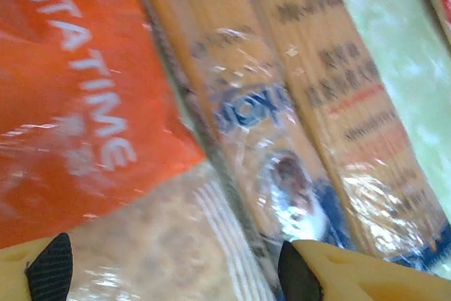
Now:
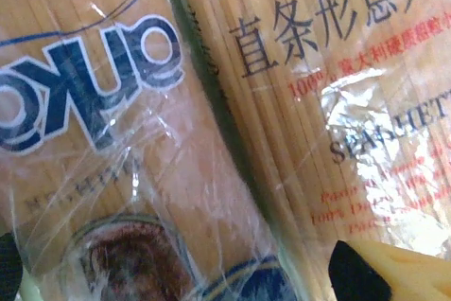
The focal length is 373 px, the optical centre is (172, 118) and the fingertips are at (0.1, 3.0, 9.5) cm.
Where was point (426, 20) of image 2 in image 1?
[370, 89]
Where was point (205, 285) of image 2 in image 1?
[312, 184]
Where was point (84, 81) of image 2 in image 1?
[271, 102]
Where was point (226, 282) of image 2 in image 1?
[320, 185]
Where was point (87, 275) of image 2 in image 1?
[272, 175]
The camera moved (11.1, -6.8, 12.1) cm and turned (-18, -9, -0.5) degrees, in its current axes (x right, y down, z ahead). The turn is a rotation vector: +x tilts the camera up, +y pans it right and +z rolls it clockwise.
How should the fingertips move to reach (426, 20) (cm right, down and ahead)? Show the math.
Same point in image 1: (370, 89)
Lens distortion: small
Without the rotation = (370, 89) rotated by (18, 9, 0.5) degrees = (475, -45)
Shift in y = -45 - 20 = -65 px
Pixels from centre = -45 - 118 = -163 px
Depth = (focal length * move down - pixels from centre * move ahead) / shift = (373 * (-6.8) - (-163) * 12.1) / (-65) = (-2536.4 - (-1972.3)) / (-65) = -564.1 / (-65) = 8.7 cm
Right of the camera = (x - centre x) * depth / focal length = (426 - 172) * 8.7 / 373 = 5.9 cm
Down from the camera = (y - centre y) * depth / focal length = (20 - 118) * 8.7 / 373 = -2.3 cm
Offset = (right, down, depth) - fingertips = (5.9, -2.3, 8.7) - (0.1, 3.0, 9.5) = (5.8, -5.3, -0.8) cm
Between the fingers? no
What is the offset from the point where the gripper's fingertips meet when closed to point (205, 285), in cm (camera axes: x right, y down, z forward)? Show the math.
Same point in image 1: (312, 184)
Lens distortion: small
Without the rotation = (312, 184) rotated by (18, 9, 0.5) degrees = (383, 68)
Shift in y = 68 - 285 = -217 px
Pixels from centre = 68 - 118 = -50 px
Depth = (focal length * move down - pixels from centre * move ahead) / shift = (373 * (-6.8) - (-50) * 12.1) / (-217) = (-2536.4 - (-605)) / (-217) = -1931.4 / (-217) = 8.9 cm
Right of the camera = (x - centre x) * depth / focal length = (205 - 172) * 8.9 / 373 = 0.8 cm
Down from the camera = (y - centre y) * depth / focal length = (285 - 118) * 8.9 / 373 = 4.0 cm
Offset = (right, down, depth) - fingertips = (0.8, 4.0, 8.9) - (0.1, 3.0, 9.5) = (0.7, 1.0, -0.6) cm
Between the fingers? yes
